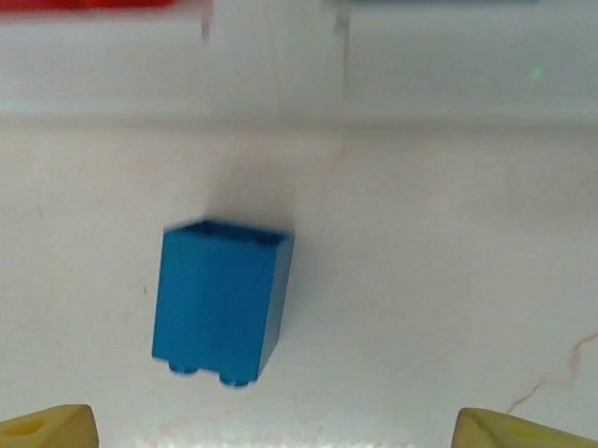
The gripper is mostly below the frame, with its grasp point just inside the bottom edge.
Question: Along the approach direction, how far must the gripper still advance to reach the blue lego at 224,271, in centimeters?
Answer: 4

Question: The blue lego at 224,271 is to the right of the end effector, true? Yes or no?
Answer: No.

